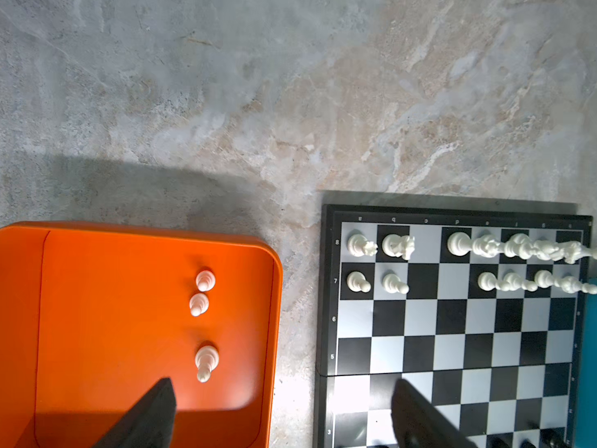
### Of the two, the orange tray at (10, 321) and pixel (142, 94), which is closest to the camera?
orange tray at (10, 321)

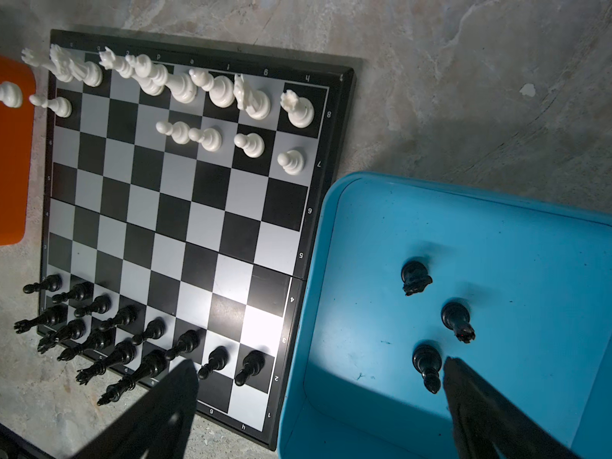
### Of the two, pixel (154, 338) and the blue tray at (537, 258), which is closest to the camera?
blue tray at (537, 258)

